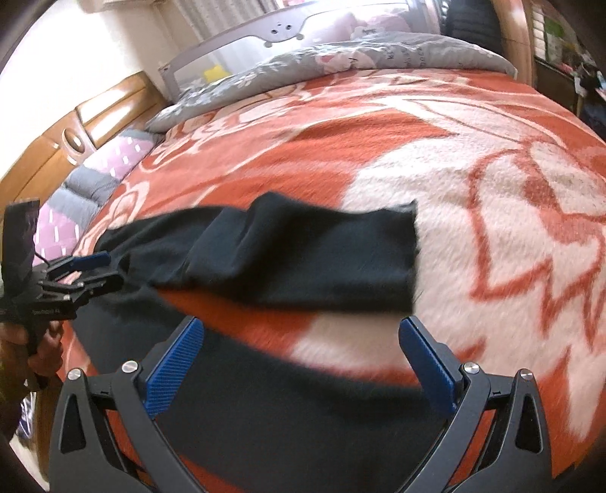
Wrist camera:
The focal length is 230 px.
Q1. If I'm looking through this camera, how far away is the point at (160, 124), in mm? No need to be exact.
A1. 1041 millimetres

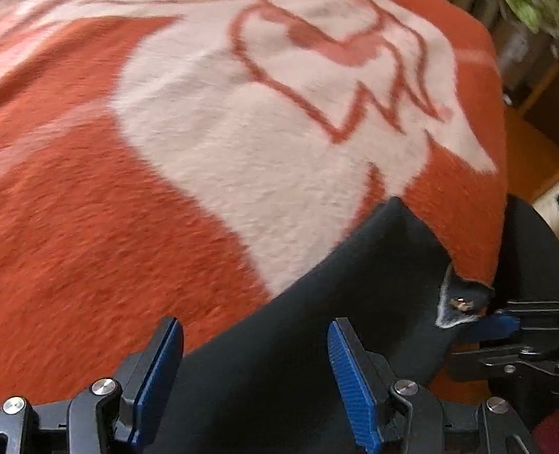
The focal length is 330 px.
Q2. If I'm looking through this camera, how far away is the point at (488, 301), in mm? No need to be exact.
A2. 199 millimetres

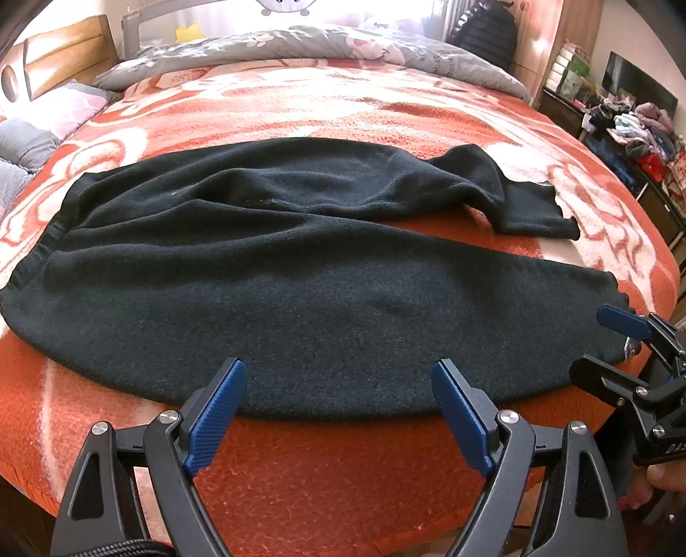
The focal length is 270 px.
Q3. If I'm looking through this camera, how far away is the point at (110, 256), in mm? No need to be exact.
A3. 176 millimetres

